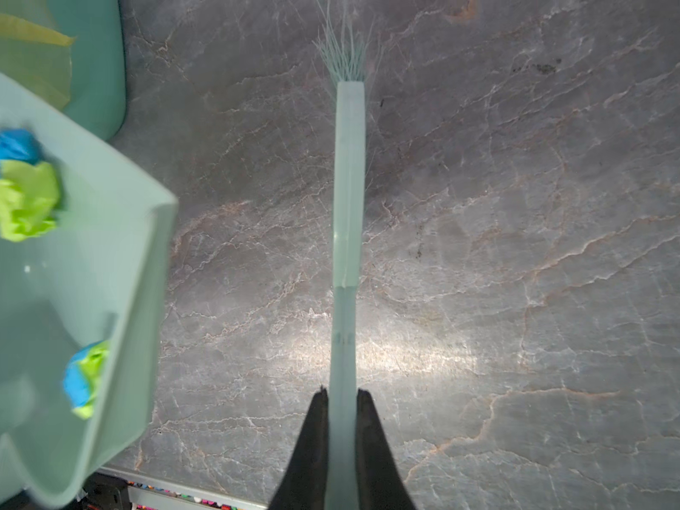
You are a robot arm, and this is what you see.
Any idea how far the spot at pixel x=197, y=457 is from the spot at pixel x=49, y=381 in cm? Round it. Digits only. 26
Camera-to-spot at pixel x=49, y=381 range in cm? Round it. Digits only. 14
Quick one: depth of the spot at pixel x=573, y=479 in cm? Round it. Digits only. 22
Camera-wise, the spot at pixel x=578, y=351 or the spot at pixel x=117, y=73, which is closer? spot at pixel x=578, y=351
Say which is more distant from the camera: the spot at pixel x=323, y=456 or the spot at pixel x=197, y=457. spot at pixel x=197, y=457
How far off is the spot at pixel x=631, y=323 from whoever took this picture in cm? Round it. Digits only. 19
